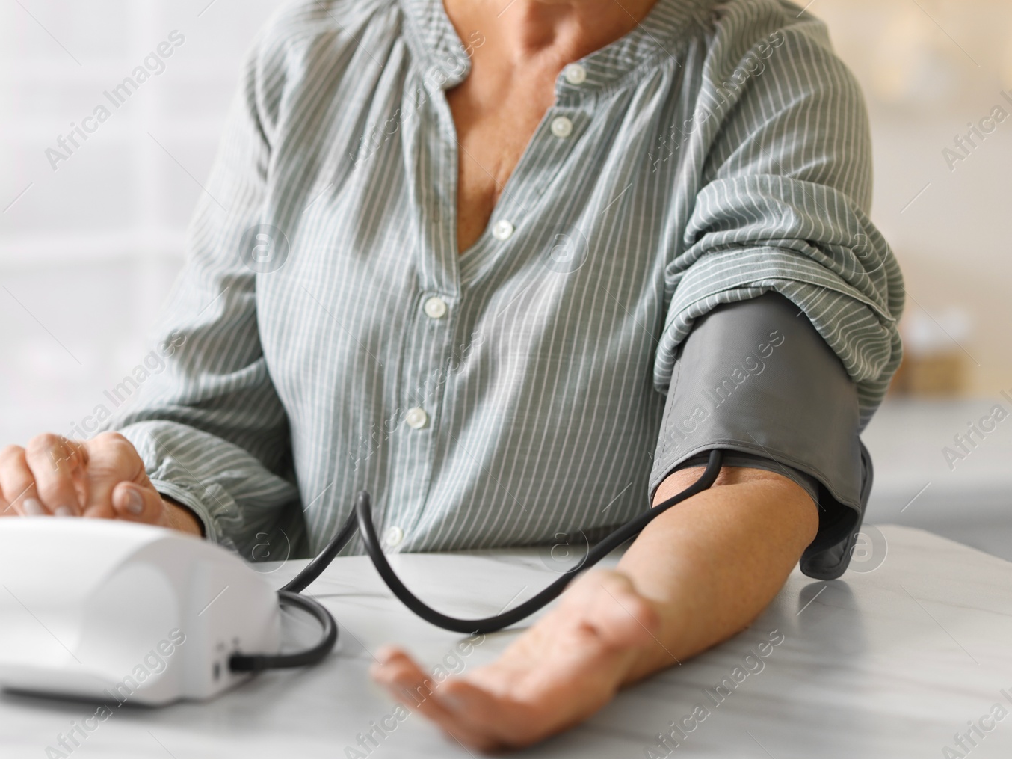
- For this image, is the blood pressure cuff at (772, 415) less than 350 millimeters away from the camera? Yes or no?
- No.
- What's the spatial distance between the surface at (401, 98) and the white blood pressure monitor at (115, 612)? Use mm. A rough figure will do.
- Looks like 502 millimeters.
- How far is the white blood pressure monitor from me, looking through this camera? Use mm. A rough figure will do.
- 596 millimeters, roughly.
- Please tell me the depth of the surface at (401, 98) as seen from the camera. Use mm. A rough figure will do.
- Around 984 millimeters.
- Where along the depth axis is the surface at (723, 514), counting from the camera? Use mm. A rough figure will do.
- Estimated at 723 millimeters.
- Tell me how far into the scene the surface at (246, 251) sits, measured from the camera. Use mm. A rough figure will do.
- About 1005 millimeters.
